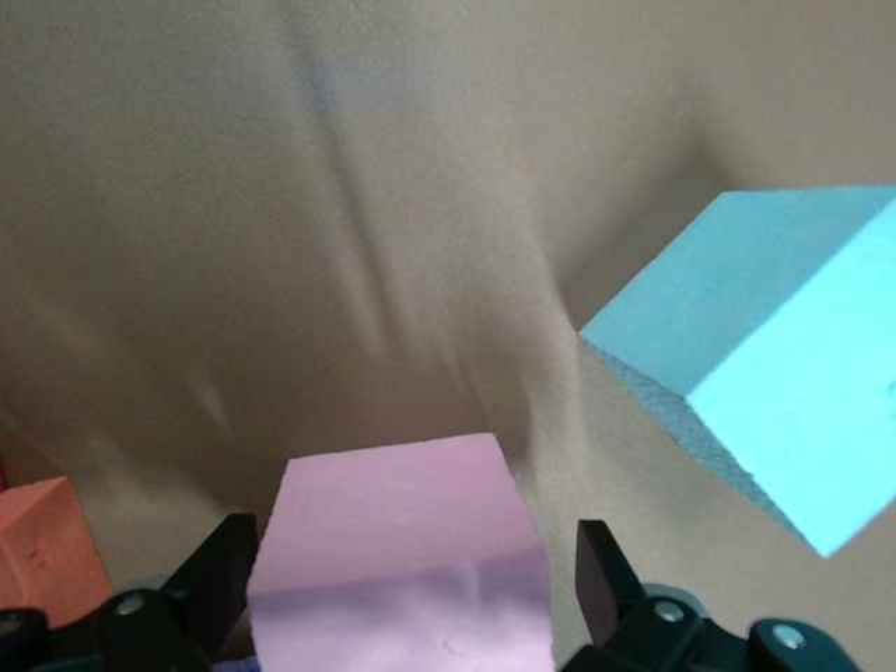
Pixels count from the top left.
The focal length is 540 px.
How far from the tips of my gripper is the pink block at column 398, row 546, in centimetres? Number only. 5.0
